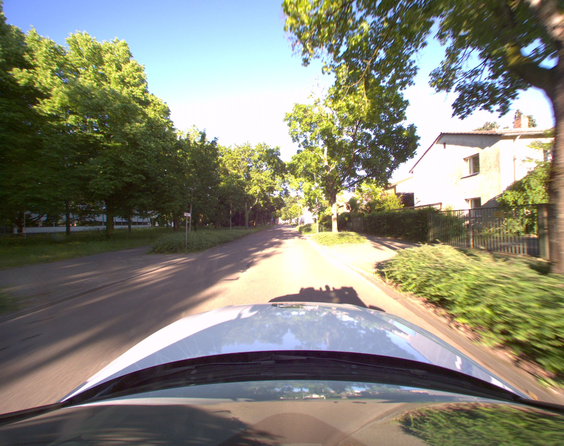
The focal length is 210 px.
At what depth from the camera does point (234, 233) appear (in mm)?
20902

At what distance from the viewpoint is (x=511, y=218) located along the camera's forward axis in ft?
39.4

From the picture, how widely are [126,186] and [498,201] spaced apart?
26.6m

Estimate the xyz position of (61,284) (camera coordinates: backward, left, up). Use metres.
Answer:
(-5.90, 6.29, -1.72)

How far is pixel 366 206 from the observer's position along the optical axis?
24698 millimetres

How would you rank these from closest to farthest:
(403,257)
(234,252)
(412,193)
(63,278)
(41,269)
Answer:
(403,257) → (63,278) → (41,269) → (234,252) → (412,193)

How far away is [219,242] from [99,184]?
813 cm

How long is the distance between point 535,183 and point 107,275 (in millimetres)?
19724

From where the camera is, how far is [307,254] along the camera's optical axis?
396 inches

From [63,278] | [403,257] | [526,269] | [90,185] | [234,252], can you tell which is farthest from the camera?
[90,185]

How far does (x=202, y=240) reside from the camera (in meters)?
13.2

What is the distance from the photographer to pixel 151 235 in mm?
19522

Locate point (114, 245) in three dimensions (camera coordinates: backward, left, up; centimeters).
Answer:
(-1421, 1157, -155)

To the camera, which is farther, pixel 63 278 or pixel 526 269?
pixel 63 278

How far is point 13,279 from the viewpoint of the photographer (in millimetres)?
6330

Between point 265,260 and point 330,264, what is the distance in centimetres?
268

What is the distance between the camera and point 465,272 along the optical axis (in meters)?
3.11

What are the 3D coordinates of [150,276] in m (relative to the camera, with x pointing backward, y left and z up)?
(-6.74, 4.32, -1.73)

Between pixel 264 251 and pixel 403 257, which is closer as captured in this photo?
pixel 403 257

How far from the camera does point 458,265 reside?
11.4 feet

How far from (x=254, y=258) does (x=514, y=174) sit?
16.2m

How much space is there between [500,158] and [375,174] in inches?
300

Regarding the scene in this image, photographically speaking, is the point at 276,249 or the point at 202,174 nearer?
the point at 276,249
